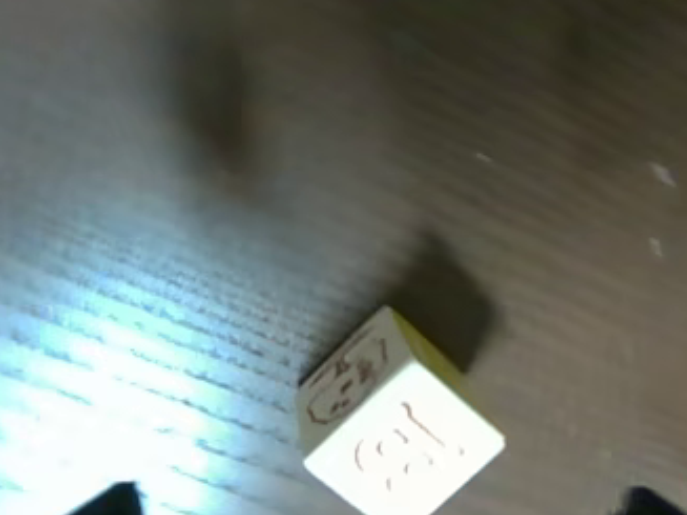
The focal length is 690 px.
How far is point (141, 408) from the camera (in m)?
0.155
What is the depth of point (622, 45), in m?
0.148
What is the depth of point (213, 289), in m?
0.149
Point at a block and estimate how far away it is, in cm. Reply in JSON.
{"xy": [402, 440], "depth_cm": 13.1}
